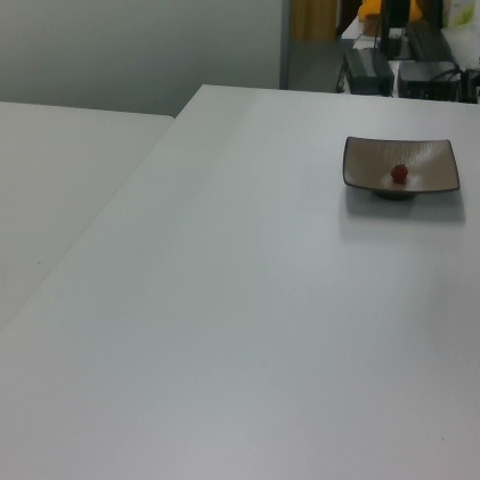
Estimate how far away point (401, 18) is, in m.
0.953
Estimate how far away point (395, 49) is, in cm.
98.3
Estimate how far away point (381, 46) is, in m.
1.076
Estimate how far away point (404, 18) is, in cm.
95.0
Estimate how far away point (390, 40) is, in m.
0.980
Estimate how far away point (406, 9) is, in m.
0.947
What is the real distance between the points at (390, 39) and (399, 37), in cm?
1.2
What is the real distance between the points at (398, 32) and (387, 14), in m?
0.033
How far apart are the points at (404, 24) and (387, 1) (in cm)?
5.5
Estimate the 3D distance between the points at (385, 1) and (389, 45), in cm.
6.3
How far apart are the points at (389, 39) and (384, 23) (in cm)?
10.1
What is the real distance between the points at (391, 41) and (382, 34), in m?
0.100
